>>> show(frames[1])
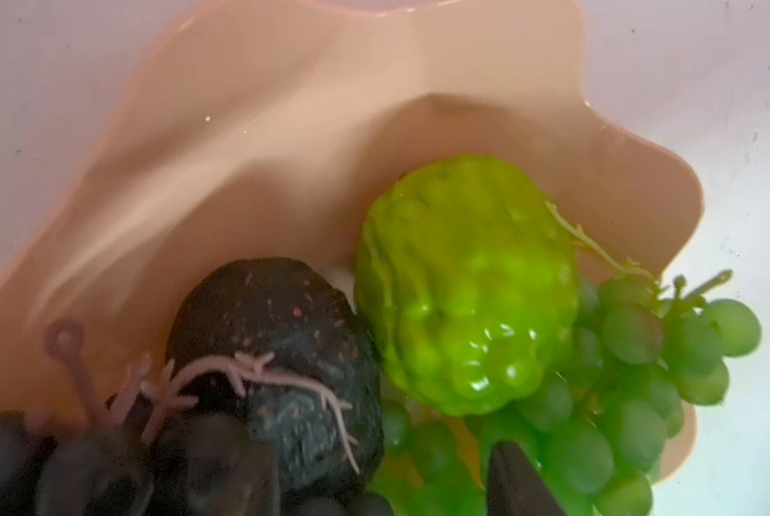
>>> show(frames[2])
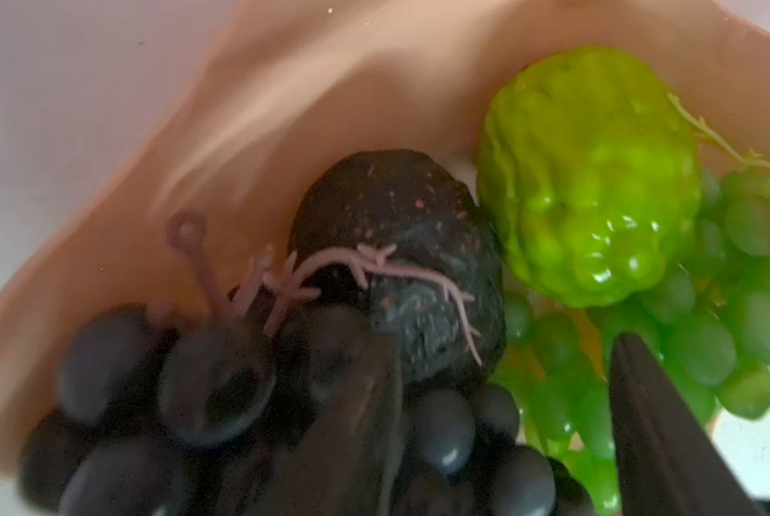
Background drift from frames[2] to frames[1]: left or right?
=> left
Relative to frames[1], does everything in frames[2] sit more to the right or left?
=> right
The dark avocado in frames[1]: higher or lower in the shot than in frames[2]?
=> lower
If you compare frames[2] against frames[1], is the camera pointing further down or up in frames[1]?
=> up
